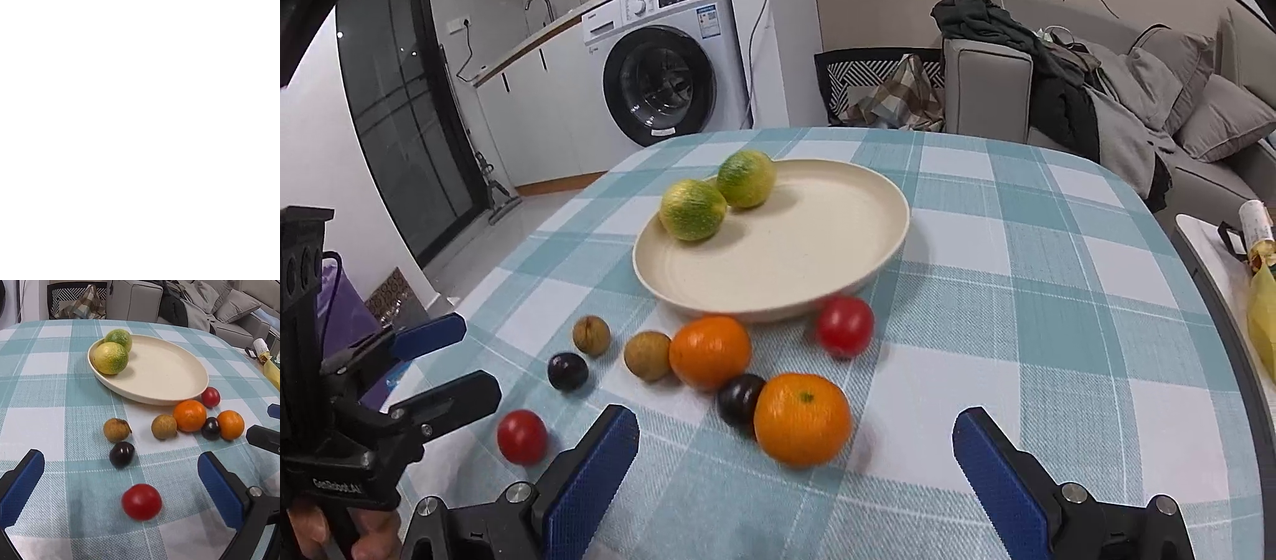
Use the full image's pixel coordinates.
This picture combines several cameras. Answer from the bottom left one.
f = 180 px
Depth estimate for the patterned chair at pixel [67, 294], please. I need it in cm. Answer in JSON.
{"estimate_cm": 125.3}
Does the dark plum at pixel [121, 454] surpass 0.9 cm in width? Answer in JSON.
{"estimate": true}
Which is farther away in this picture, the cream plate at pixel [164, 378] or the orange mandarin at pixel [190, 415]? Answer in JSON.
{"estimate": "cream plate"}
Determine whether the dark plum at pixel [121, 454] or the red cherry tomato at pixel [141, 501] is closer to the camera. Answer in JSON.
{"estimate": "red cherry tomato"}
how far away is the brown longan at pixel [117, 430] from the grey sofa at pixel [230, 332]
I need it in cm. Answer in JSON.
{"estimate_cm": 131.5}
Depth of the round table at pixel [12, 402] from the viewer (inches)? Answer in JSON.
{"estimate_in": 8.1}
